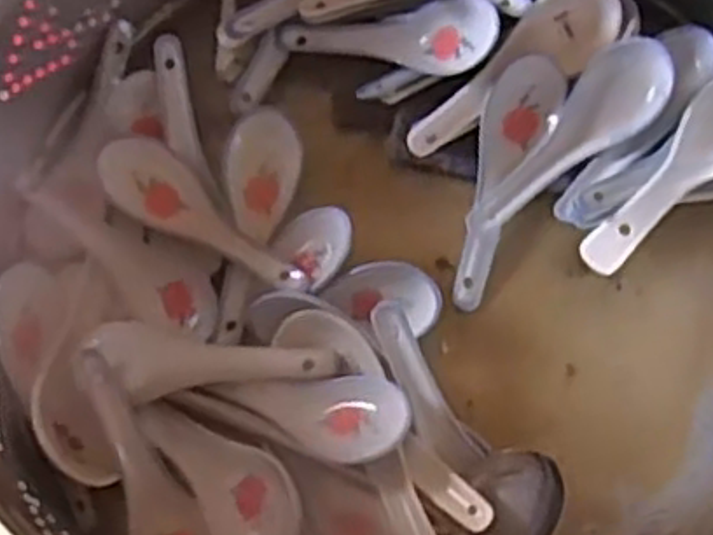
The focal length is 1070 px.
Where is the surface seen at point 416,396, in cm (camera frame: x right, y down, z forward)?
(2.7, 5.6, 47.1)

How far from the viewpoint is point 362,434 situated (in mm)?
465

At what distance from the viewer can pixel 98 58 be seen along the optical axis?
56.0 cm

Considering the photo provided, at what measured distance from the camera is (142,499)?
18.76 inches

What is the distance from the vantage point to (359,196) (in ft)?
1.82

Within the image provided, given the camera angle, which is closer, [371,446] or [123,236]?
[371,446]

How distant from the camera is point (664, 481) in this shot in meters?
0.47

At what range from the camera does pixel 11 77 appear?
1.664 ft

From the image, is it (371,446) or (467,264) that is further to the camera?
(467,264)

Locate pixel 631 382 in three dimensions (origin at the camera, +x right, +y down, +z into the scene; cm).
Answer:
(12.9, 5.3, 49.4)

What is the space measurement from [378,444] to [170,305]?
0.12 metres

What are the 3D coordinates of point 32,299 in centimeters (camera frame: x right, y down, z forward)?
(-15.2, 1.5, 51.5)

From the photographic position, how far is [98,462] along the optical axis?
49.3 centimetres

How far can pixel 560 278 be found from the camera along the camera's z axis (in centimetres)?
51.7

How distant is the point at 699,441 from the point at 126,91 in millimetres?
330

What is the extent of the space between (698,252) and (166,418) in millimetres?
265

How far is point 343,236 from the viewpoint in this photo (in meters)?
0.50

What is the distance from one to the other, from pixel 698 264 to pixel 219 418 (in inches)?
9.45

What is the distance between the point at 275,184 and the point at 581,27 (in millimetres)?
172

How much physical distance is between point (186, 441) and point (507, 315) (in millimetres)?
161
